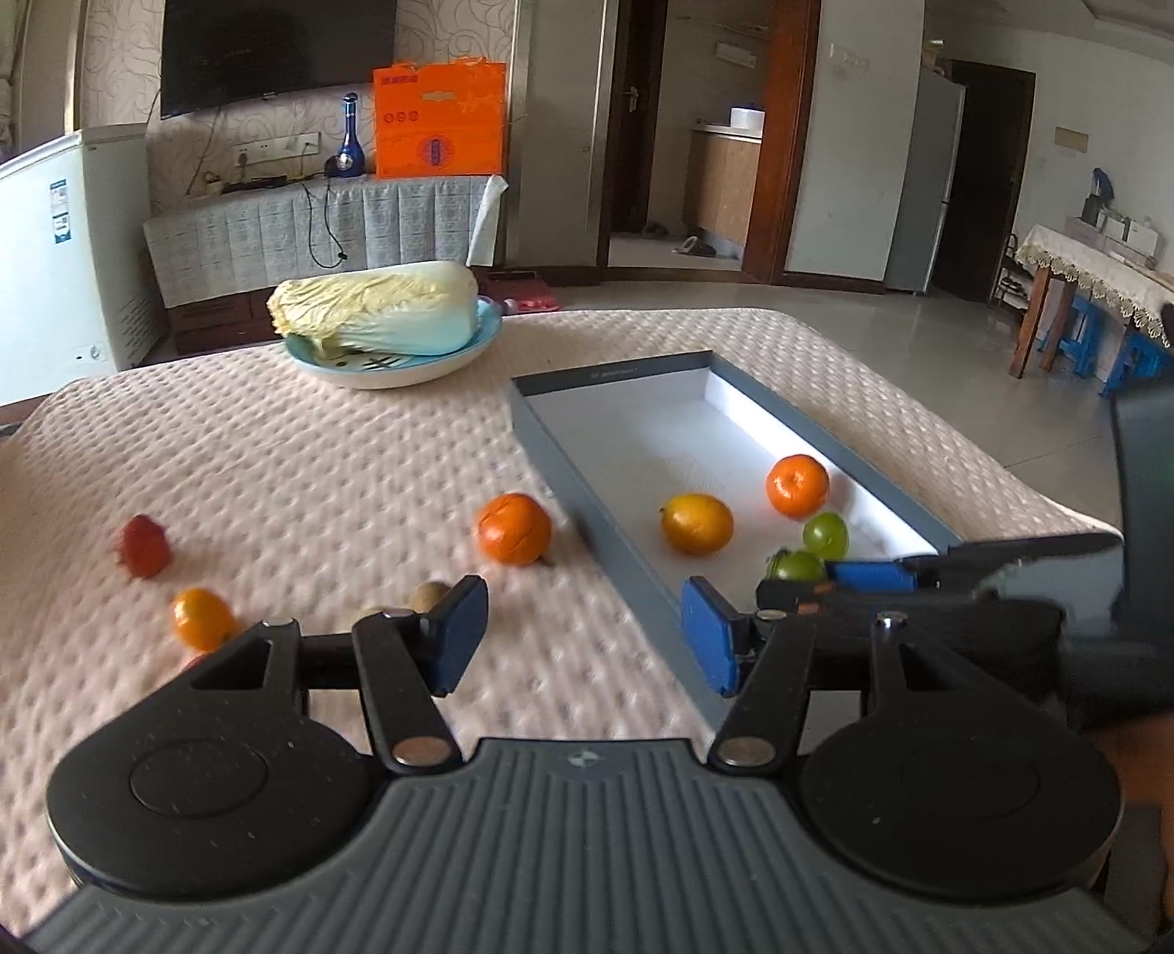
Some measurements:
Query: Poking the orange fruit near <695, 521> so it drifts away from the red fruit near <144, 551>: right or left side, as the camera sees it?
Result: Left
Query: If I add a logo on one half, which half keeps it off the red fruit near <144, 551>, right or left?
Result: Right
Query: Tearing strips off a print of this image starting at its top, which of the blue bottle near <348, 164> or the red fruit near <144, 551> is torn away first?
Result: The blue bottle
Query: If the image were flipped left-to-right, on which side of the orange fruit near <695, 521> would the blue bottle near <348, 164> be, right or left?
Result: Right
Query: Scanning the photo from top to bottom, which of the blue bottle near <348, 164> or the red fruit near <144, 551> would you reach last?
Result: The red fruit
